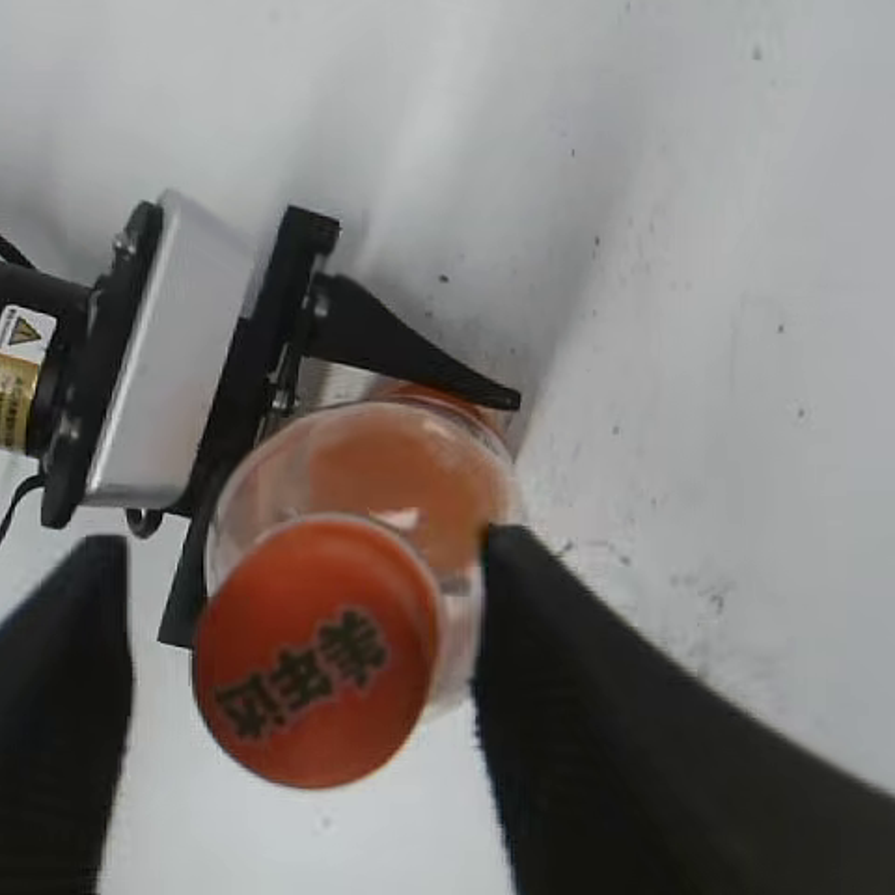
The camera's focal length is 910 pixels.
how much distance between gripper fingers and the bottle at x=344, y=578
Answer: approximately 0.9cm
